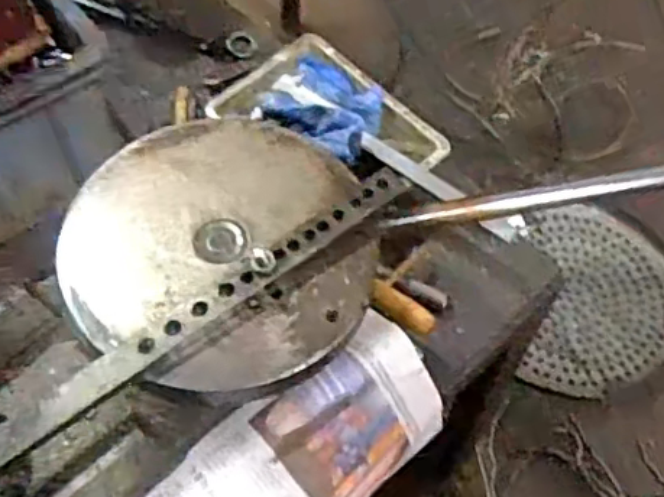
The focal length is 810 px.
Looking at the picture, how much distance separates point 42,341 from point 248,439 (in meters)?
0.14

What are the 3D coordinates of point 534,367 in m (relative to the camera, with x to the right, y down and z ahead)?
(0.344, 0.203, 1.377)

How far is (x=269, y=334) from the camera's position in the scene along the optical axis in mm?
464

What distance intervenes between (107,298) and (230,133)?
0.460ft

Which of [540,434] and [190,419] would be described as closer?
[190,419]

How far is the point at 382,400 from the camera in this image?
561mm

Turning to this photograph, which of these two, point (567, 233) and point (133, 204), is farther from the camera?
point (567, 233)

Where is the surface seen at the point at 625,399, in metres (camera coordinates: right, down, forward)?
(0.499, 0.257, 1.377)

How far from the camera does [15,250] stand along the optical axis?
26.31 inches

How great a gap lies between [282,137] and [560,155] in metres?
1.16

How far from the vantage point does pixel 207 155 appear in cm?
52.8

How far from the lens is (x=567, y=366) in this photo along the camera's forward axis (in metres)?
1.39

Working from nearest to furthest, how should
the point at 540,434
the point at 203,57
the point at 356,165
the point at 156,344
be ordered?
the point at 156,344 < the point at 356,165 < the point at 203,57 < the point at 540,434

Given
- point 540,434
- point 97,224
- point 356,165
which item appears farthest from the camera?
point 540,434

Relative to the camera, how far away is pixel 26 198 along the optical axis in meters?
0.65

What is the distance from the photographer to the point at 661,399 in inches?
54.22

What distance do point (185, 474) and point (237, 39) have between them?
41.4 cm

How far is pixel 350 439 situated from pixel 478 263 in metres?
0.19

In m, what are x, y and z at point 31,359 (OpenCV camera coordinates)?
(-0.185, 0.068, 0.499)

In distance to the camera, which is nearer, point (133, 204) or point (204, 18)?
point (133, 204)

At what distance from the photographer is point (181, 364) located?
45.0 centimetres

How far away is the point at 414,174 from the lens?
24.87 inches

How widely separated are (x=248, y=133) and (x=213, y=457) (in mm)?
213
